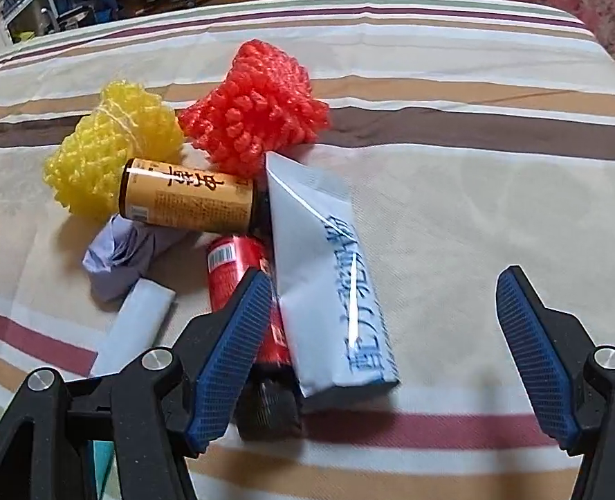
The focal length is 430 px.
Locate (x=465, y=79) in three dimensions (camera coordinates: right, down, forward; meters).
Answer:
(0.089, -0.096, 0.216)

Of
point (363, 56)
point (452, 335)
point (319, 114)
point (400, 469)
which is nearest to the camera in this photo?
point (400, 469)

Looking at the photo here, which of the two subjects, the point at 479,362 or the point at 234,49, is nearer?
the point at 479,362

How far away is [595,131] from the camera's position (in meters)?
0.179

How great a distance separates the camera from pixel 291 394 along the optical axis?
12.1 centimetres

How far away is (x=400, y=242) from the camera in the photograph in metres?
0.162

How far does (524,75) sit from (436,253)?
141mm

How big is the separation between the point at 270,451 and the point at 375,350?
0.049 metres

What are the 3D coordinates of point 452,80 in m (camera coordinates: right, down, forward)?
(0.081, -0.095, 0.217)

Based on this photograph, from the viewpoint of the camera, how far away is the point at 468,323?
13.9 centimetres

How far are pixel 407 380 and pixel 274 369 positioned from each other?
0.139ft

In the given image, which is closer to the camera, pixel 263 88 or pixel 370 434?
pixel 370 434

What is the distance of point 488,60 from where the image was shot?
0.225m

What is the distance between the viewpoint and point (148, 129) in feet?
0.595

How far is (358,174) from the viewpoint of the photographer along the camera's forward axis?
186 millimetres

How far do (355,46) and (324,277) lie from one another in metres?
0.183

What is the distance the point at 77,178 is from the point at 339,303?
122mm

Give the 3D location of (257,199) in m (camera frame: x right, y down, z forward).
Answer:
(-0.018, -0.018, 0.156)

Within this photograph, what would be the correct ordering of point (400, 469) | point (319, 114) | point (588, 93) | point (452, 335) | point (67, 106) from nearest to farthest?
point (400, 469), point (452, 335), point (319, 114), point (588, 93), point (67, 106)

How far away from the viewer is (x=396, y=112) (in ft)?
0.678

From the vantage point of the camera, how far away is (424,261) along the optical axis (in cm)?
15.6

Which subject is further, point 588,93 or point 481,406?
point 588,93

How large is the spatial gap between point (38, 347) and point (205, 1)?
2.195m
